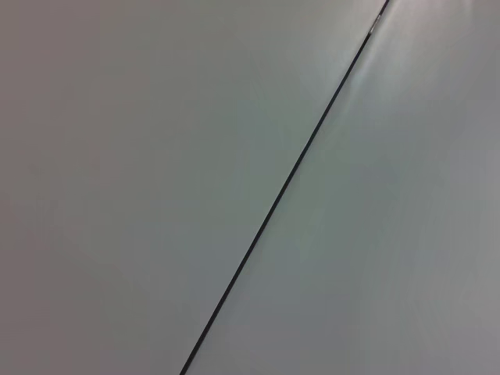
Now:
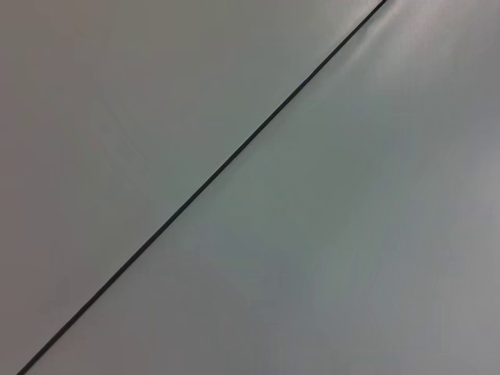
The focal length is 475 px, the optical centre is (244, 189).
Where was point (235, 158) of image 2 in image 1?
[259, 238]
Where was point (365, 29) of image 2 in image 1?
[348, 84]
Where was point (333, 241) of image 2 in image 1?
[373, 292]
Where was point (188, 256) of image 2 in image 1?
[239, 345]
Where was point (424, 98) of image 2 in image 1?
[423, 131]
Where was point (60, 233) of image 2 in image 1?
[117, 355]
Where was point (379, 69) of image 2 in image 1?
[371, 116]
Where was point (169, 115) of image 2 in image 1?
[189, 216]
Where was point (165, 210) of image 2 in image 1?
[206, 306]
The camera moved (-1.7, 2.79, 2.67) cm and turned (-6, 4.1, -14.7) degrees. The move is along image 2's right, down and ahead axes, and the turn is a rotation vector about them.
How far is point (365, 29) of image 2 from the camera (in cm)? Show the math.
In image 1: (348, 84)
Lens distortion: small
With the camera's turn undone = (348, 84) rotated by (6, -4.1, 14.7) degrees = (345, 59)
Shift in y = 59 − 29 = 30 px
Pixels from centre = 59 − 189 = -130 px
Depth = (focal length × move down − pixels from centre × move ahead) / shift = (475 × 2.79 − (-130) × 2.67) / 30 = (1325.25 − (-347.1)) / 30 = 1672.35 / 30 = 55.7 cm
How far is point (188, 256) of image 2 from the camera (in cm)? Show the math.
In image 1: (239, 345)
Lens distortion: small
With the camera's turn undone = (239, 345) rotated by (6, -4.1, 14.7) degrees = (173, 282)
Shift in y = 282 − 256 = 26 px
Pixels from centre = 282 − 189 = 93 px
Depth = (focal length × move down − pixels from centre × move ahead) / shift = (475 × 2.79 − 93 × 2.67) / 26 = (1325.25 − 248.31) / 26 = 1076.94 / 26 = 41.4 cm
